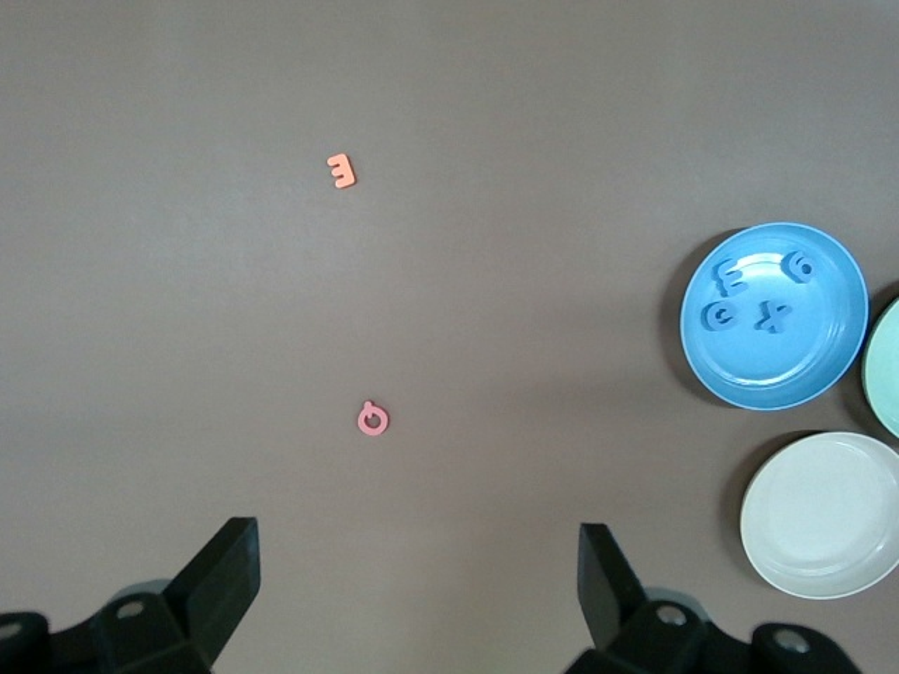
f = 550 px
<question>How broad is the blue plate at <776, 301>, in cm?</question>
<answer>19 cm</answer>
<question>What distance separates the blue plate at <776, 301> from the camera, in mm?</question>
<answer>584 mm</answer>
